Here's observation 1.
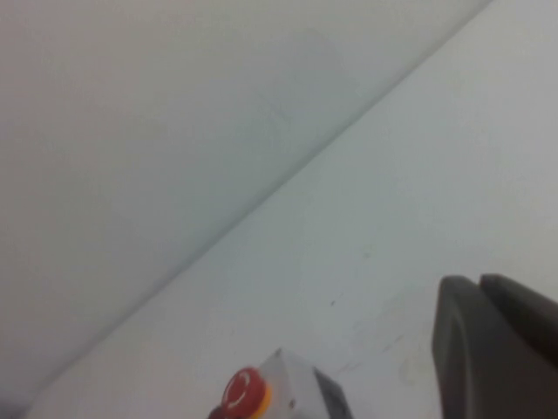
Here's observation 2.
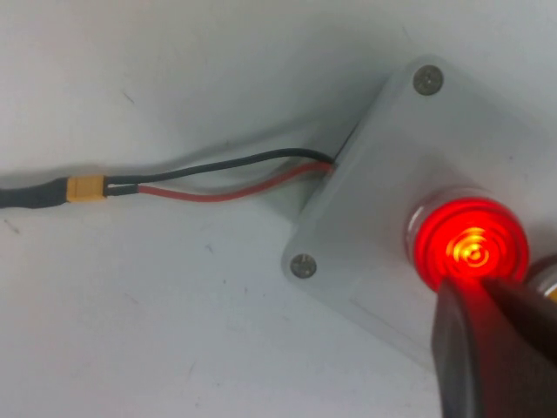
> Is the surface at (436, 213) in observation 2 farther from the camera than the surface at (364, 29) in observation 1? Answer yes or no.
no
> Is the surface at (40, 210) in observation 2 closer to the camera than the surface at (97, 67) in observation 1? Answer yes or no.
yes
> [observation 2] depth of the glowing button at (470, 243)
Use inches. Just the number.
5
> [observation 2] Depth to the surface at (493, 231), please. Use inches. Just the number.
5
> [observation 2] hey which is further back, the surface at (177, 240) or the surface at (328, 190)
surface at (177, 240)
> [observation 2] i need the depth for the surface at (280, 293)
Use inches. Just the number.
9
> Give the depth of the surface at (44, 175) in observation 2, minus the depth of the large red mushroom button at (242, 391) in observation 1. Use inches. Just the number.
-6
